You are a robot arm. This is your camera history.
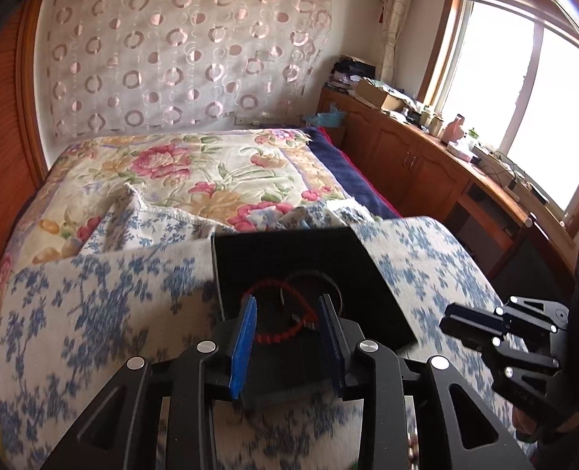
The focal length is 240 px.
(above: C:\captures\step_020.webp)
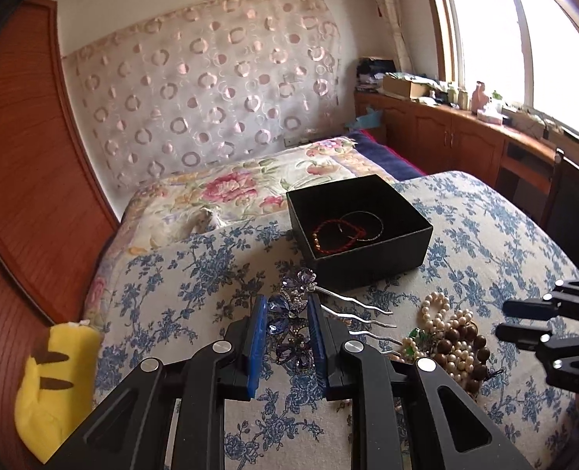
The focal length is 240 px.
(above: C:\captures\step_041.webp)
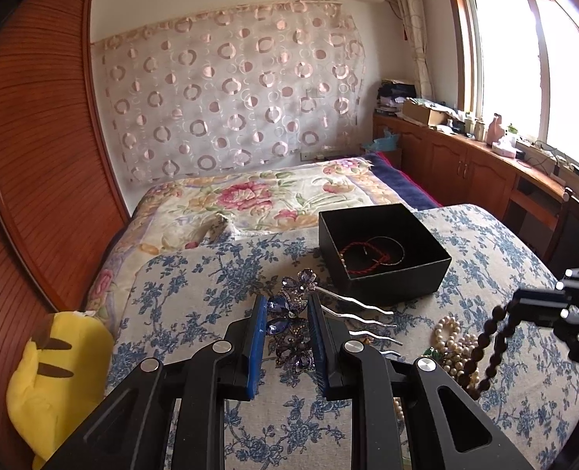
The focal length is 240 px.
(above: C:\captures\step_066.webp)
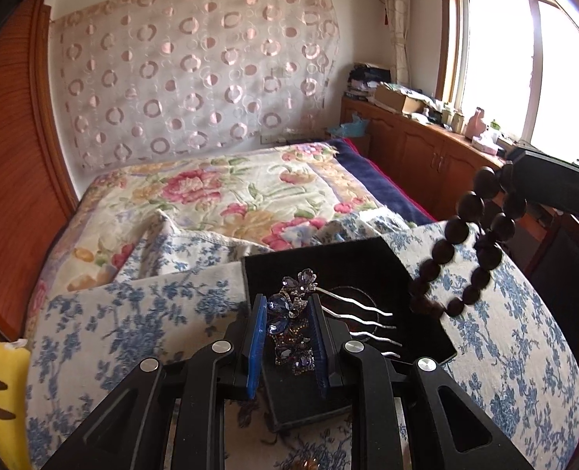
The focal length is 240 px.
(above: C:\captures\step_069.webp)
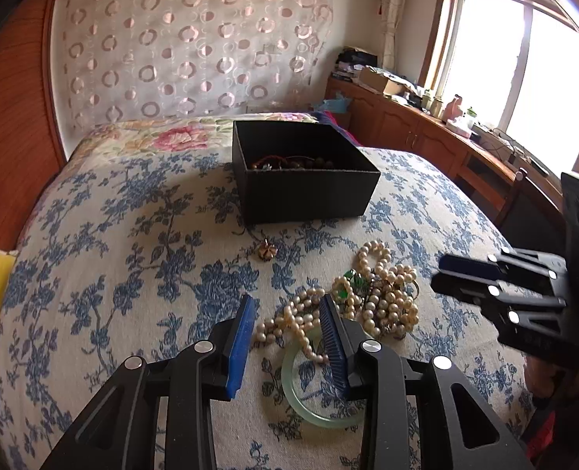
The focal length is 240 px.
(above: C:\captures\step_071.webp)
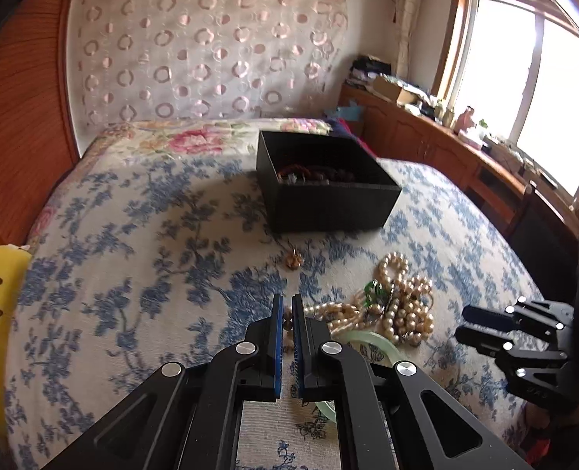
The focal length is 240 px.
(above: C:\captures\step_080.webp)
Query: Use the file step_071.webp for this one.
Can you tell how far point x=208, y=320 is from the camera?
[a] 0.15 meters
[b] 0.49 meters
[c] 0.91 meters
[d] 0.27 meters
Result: a
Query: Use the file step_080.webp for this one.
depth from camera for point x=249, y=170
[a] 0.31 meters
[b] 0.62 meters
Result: a
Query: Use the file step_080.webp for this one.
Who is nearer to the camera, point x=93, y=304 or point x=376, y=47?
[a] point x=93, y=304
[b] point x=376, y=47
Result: a
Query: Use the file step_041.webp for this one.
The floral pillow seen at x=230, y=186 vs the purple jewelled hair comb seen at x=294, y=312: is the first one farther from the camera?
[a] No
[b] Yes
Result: b
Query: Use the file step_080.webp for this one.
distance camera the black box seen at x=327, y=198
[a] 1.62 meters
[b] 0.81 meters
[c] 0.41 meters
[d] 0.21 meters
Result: d
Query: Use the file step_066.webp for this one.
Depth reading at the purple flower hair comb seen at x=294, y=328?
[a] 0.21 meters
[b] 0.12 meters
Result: b
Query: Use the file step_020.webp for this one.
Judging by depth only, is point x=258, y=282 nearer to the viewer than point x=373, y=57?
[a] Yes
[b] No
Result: a
